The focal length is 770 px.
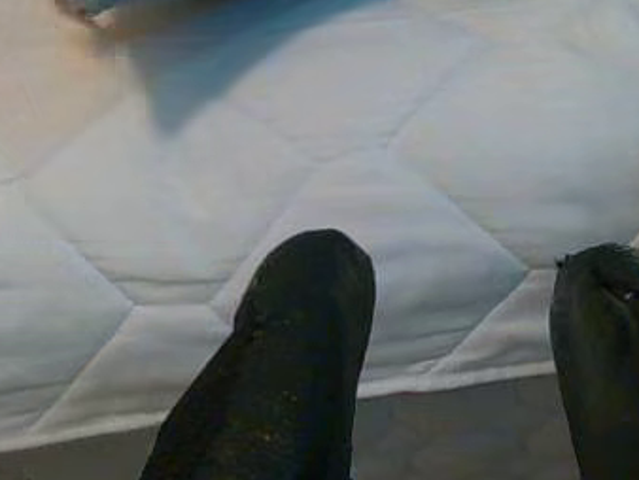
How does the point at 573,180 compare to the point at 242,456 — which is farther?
the point at 573,180

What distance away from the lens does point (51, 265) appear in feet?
1.284

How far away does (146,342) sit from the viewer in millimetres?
387

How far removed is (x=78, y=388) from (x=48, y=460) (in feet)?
0.178

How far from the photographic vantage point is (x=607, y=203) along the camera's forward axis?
13.99 inches

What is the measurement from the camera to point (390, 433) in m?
0.437

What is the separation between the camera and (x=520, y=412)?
0.431 metres

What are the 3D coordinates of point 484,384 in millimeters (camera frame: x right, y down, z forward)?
(87, 76, 402)

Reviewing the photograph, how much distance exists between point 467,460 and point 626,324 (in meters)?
0.419

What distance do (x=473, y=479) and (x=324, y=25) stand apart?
0.296 m

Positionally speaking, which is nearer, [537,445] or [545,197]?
[545,197]

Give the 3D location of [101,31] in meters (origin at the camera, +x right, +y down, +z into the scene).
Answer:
(-0.126, -0.122, 0.463)

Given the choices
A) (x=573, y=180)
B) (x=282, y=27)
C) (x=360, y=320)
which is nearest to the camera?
(x=360, y=320)

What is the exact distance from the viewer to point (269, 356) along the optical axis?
0.073 metres

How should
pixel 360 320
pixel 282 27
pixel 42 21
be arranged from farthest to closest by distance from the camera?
pixel 42 21 → pixel 282 27 → pixel 360 320

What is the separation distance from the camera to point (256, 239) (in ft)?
1.235

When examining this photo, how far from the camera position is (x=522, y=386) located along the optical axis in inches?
16.02

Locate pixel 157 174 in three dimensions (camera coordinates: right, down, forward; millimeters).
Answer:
(-80, -33, 396)

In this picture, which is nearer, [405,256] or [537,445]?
[405,256]

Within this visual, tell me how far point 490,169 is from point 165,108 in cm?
17.3

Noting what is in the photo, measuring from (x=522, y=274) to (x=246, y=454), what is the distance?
1.046 feet

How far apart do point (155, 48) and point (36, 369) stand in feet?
0.599

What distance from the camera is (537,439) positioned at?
1.504 feet
